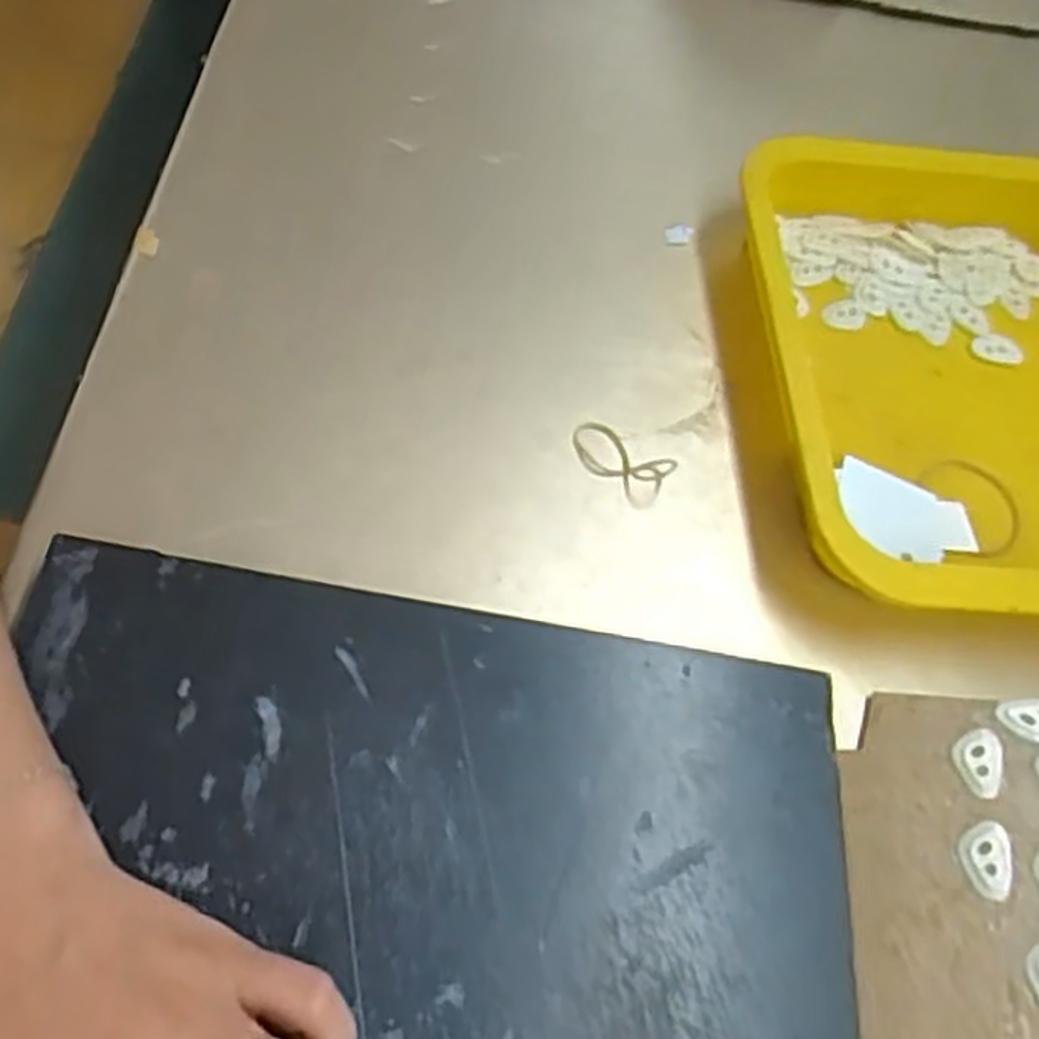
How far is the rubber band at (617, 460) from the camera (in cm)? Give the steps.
Edge pixels: (574, 429), (671, 477)
Real size ~ 4.9 cm
Size in the image = sqrt((671 - 574)**2 + (477 - 429)**2) = 108 px
Focal length ~ 1010 px
Depth = focal length * real size / size in the image = 1010 * 4.9 / 108 = 45.8 cm
